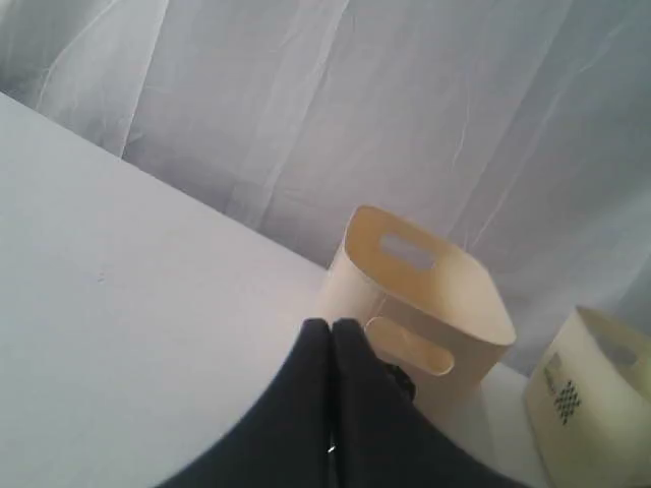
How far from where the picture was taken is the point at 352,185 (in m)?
0.78

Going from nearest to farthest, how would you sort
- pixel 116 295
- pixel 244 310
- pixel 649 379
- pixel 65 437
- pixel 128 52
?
1. pixel 65 437
2. pixel 116 295
3. pixel 244 310
4. pixel 649 379
5. pixel 128 52

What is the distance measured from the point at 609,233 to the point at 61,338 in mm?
699

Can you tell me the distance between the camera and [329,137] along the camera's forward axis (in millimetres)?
768

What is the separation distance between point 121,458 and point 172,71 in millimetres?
598

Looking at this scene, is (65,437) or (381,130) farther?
(381,130)

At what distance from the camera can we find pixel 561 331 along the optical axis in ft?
2.11

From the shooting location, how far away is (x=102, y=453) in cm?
34.0

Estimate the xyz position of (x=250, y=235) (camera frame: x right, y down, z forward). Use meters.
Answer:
(-0.112, 0.021, 0.768)

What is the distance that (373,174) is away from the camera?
770 mm

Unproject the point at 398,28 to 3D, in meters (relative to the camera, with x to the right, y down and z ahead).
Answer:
(0.104, -0.268, 0.701)

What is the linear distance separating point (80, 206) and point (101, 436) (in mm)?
346

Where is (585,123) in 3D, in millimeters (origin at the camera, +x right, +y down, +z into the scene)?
(355, -133, 686)

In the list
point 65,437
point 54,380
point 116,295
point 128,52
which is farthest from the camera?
point 128,52

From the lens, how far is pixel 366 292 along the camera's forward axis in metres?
0.41

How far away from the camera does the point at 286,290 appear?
662 mm

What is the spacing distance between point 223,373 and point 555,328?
1.809 feet

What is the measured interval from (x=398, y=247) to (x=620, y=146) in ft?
1.09

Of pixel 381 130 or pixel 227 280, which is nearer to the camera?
pixel 227 280

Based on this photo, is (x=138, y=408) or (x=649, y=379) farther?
(x=649, y=379)

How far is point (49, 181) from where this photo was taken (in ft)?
2.11

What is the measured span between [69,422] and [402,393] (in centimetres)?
34.6

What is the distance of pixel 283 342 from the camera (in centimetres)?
54.8
